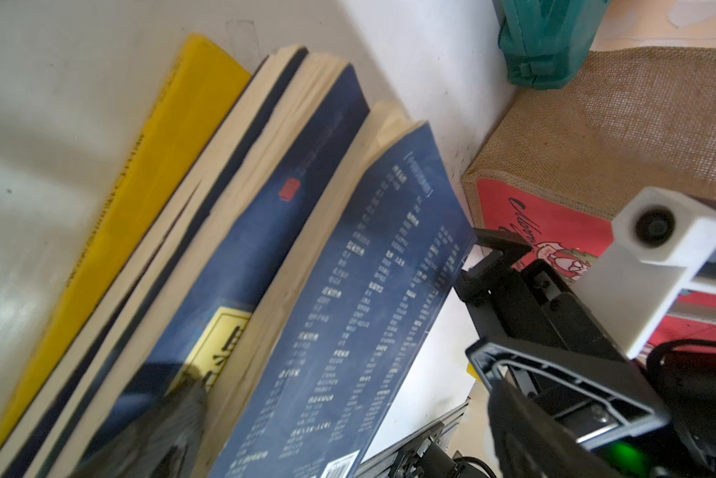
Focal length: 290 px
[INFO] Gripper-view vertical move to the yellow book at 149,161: up
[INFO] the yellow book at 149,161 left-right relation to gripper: left
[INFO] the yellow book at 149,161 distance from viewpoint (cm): 10
